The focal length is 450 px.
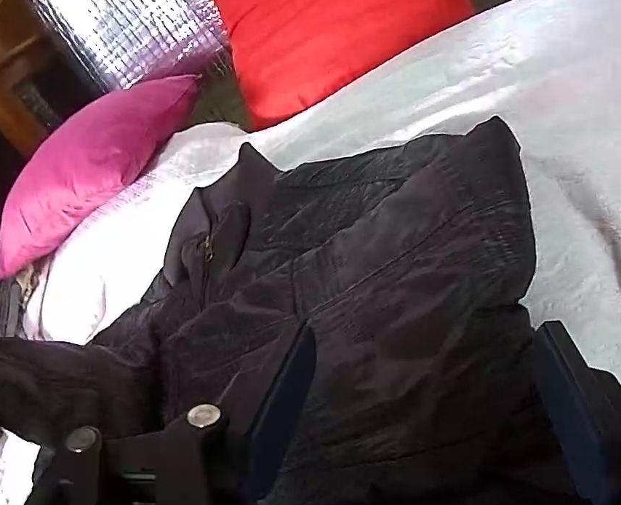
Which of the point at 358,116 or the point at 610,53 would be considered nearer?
the point at 610,53

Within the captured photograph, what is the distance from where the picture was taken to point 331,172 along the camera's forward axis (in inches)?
14.64

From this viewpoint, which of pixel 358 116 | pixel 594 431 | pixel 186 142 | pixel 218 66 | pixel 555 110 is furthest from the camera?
pixel 218 66

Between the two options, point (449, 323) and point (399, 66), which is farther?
point (399, 66)

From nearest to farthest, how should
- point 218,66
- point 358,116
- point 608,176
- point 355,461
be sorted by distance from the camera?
point 355,461 → point 608,176 → point 358,116 → point 218,66

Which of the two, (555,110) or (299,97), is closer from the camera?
(555,110)

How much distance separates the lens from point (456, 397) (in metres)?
0.169

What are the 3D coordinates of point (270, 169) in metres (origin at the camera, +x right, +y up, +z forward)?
(-0.040, 0.077, 0.424)

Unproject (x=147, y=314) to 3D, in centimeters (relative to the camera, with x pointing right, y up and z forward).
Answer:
(-17.1, -6.5, 44.3)

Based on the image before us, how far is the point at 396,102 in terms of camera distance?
0.443 m

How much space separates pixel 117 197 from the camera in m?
0.638

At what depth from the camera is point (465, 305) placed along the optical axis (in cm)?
18.7

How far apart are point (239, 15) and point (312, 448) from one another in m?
0.750

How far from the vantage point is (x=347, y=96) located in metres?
0.529

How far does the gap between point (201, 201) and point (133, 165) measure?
15.4 centimetres

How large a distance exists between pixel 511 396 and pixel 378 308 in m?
0.079

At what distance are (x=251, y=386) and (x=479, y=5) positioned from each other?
0.880m

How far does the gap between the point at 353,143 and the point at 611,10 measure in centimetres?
30.4

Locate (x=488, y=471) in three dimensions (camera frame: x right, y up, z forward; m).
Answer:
(0.063, -0.087, 0.150)

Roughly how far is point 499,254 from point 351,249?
0.317 feet

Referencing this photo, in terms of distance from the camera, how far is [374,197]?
315 millimetres

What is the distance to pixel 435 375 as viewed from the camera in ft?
0.585

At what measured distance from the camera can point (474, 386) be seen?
16.6 centimetres
